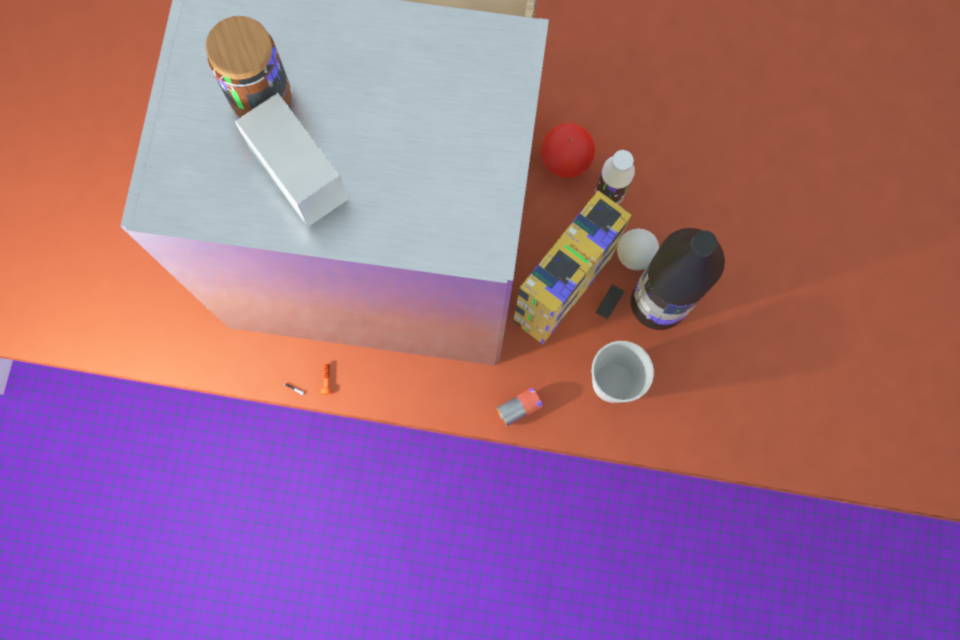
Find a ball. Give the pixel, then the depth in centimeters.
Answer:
(637,249), 151.8 centimeters

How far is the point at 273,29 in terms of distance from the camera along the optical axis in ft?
3.711

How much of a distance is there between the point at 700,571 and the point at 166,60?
1.490 m

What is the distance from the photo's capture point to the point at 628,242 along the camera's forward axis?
1.525m

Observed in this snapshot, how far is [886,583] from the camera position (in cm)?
208.9

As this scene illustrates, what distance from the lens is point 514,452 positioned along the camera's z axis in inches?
84.21

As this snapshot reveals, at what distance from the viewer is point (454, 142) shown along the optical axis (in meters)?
1.104

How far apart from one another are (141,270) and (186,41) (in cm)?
53.3

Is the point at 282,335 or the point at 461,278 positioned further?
the point at 282,335

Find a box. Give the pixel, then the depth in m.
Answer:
(292,159), 1.020 m

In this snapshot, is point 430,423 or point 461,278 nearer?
point 461,278

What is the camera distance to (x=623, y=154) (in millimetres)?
1474

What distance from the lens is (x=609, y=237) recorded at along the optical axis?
136.7 cm

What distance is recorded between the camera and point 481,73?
44.19 inches

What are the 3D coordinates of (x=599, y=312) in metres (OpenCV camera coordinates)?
(0.182, -0.011, 1.546)

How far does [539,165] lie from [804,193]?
0.421 meters

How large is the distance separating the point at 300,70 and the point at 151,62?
0.635 m

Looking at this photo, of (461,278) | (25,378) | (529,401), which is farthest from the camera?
(25,378)

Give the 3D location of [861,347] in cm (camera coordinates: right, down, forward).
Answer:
(58.2, 4.2, 155.2)
